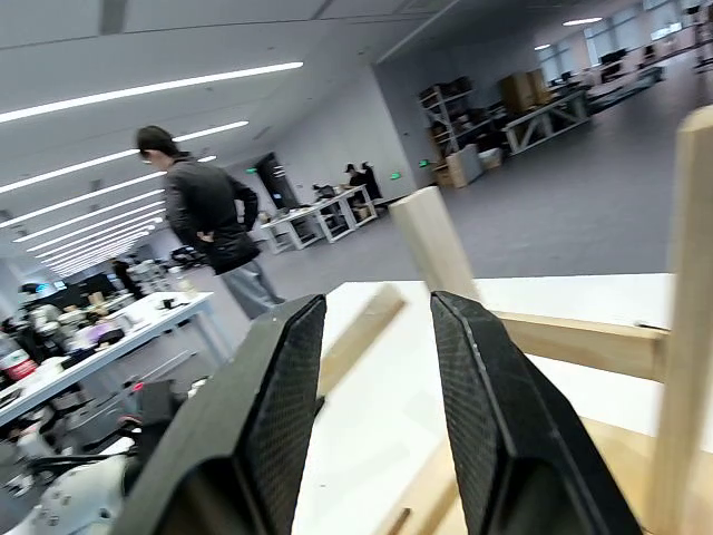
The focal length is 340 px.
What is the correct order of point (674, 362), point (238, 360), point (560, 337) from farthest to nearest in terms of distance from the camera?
1. point (560, 337)
2. point (674, 362)
3. point (238, 360)

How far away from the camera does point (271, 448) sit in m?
0.061

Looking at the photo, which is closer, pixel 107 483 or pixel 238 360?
pixel 238 360

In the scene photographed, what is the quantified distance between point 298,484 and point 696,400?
6.80 inches

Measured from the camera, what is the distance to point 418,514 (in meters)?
0.254

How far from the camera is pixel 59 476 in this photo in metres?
0.273

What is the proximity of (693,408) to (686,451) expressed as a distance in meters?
0.026

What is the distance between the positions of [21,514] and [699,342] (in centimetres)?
45.4

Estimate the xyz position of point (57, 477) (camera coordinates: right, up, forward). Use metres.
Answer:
(-0.259, -0.161, 0.278)

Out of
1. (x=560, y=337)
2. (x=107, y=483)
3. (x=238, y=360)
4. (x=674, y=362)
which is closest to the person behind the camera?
(x=238, y=360)

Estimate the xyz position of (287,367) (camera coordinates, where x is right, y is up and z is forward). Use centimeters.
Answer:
(-1.6, -1.7, 6.9)

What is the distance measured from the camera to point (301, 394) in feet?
0.248

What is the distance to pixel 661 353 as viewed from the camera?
0.508 ft

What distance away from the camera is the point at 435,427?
0.365 m

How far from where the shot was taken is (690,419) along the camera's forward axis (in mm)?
149

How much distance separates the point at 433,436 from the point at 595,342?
8.77 inches

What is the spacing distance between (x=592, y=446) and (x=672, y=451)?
0.163m

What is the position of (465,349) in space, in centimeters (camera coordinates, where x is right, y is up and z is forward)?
(2.0, -1.3, 7.0)

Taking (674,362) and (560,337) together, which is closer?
(674,362)

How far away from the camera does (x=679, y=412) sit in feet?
0.496

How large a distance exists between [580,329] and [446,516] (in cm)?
17.2

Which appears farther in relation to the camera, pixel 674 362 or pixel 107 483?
pixel 107 483

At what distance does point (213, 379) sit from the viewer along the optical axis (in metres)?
0.062
